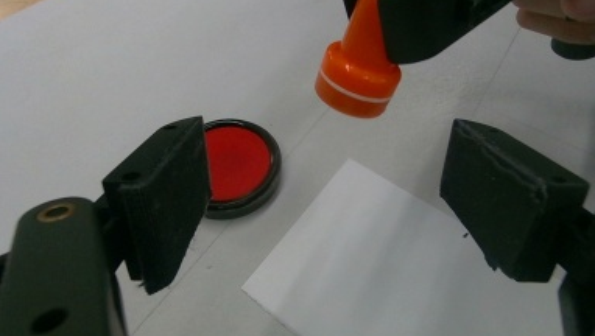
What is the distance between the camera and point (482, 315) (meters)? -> 0.172 m
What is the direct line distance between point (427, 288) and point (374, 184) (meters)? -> 0.069 m
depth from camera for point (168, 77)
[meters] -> 0.270 m
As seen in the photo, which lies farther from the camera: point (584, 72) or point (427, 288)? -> Point (584, 72)
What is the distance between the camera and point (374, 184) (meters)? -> 0.217 m
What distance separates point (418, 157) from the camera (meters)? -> 0.229 m
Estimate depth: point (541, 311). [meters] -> 0.173 m
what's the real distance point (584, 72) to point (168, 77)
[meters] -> 0.346 m
